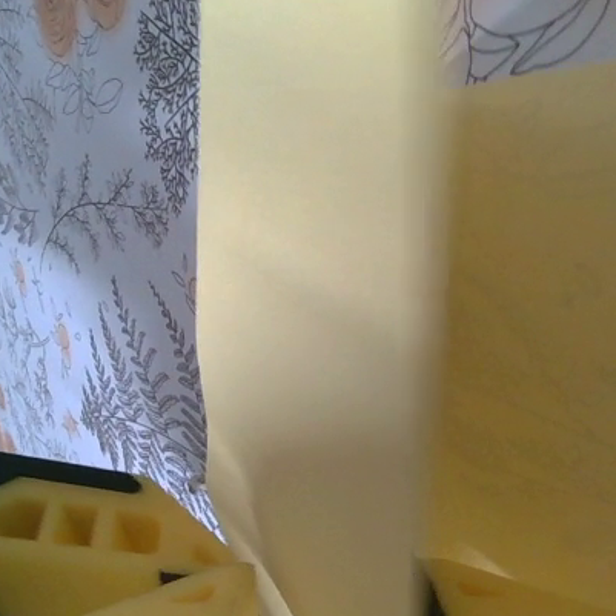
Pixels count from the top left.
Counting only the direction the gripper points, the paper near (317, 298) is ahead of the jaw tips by 21 mm.
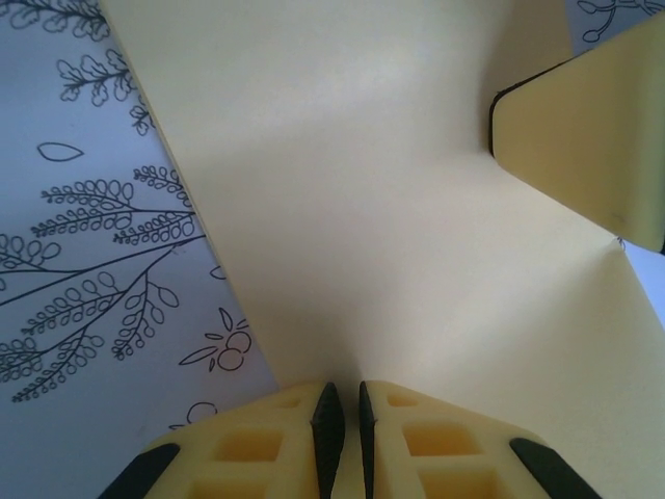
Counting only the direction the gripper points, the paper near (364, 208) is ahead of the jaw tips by 15 mm.
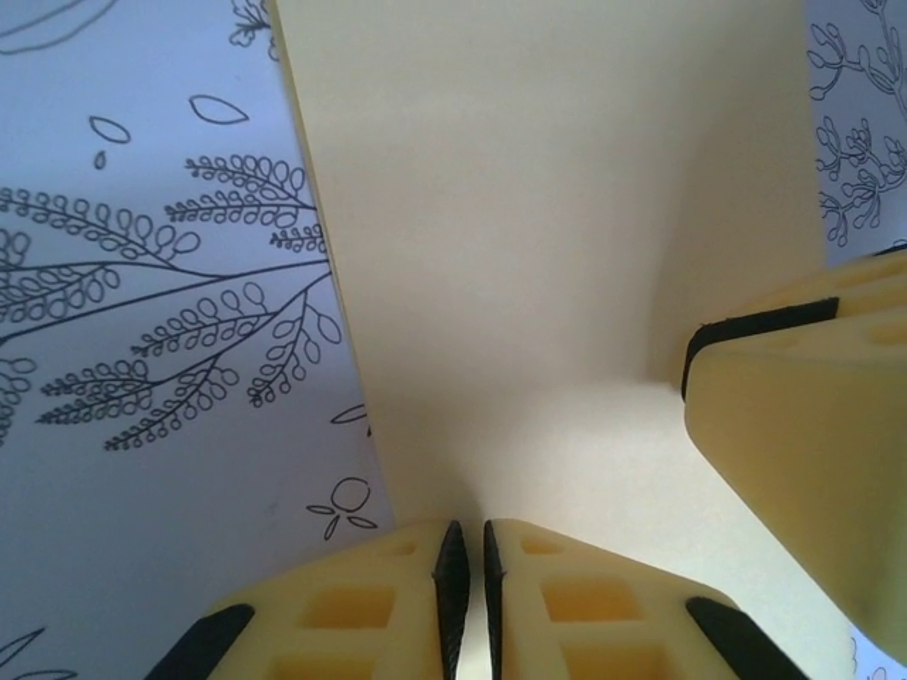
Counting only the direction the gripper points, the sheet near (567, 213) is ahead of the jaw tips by 28 mm.
